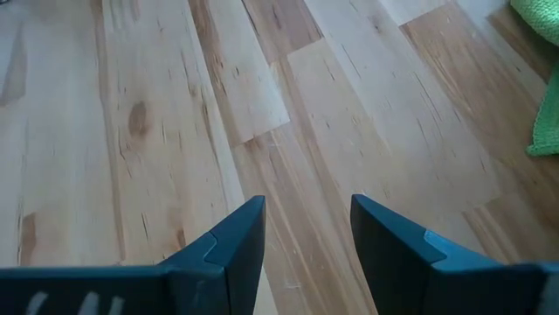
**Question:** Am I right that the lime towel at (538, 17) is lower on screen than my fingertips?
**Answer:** no

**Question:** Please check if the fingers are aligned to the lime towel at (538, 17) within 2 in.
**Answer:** no

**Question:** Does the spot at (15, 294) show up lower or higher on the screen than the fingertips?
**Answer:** lower

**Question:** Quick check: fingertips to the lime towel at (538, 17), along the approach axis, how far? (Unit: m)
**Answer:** 0.07

